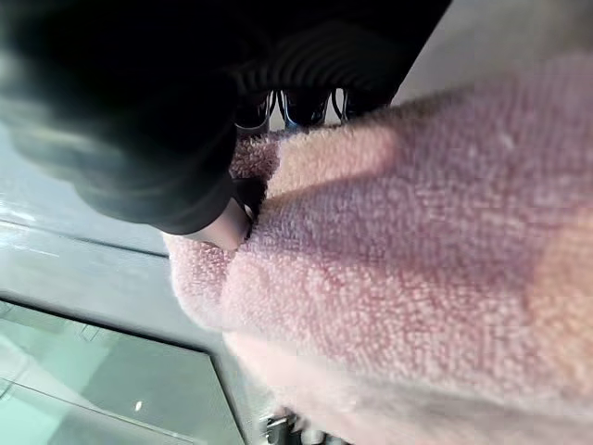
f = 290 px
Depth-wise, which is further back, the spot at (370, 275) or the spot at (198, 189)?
the spot at (370, 275)
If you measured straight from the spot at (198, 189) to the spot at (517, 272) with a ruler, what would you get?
0.098 metres
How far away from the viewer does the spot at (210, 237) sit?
0.093 metres
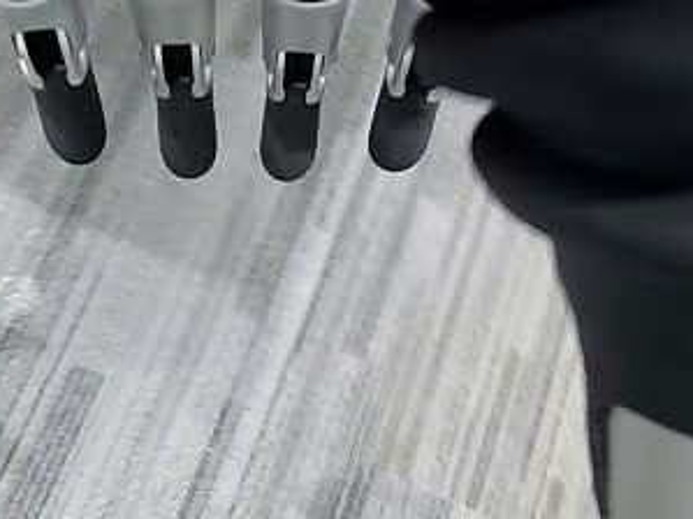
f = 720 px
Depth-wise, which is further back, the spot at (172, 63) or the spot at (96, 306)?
the spot at (96, 306)
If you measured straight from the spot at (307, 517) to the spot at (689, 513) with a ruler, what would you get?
0.572 metres
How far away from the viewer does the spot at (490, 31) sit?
0.060 metres
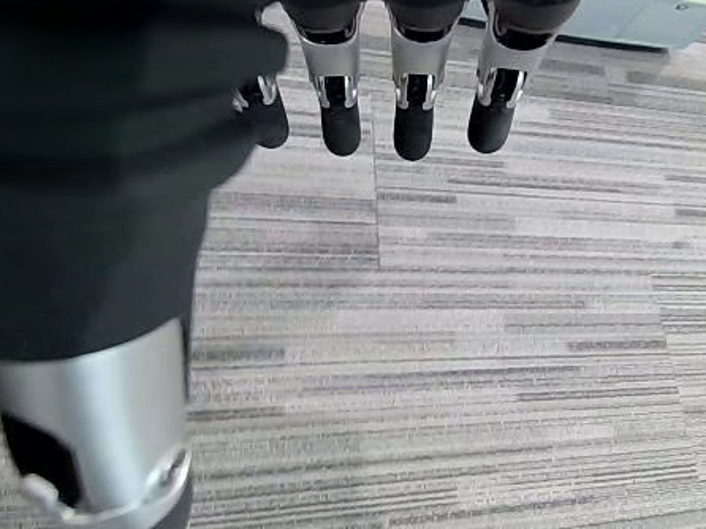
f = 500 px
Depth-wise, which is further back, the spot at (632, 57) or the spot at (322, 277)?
the spot at (632, 57)
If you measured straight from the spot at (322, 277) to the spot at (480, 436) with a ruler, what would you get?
0.301 metres
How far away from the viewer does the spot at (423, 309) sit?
0.704 metres
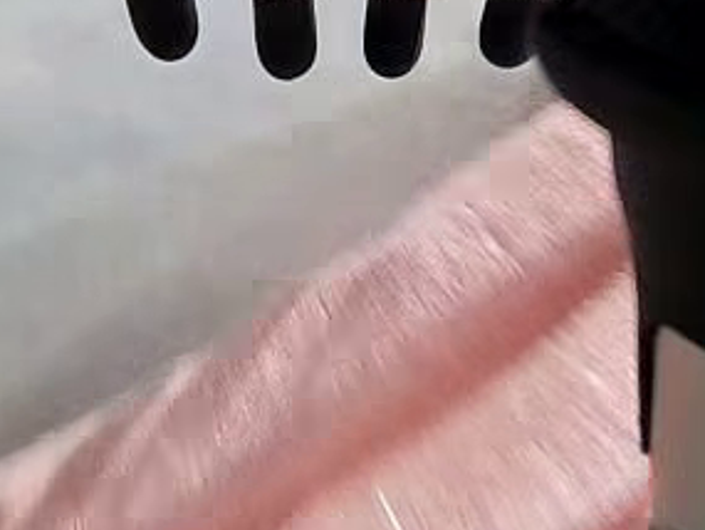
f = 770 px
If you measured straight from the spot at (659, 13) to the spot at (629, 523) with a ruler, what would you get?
0.144 metres
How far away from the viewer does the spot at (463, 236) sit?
0.178 metres
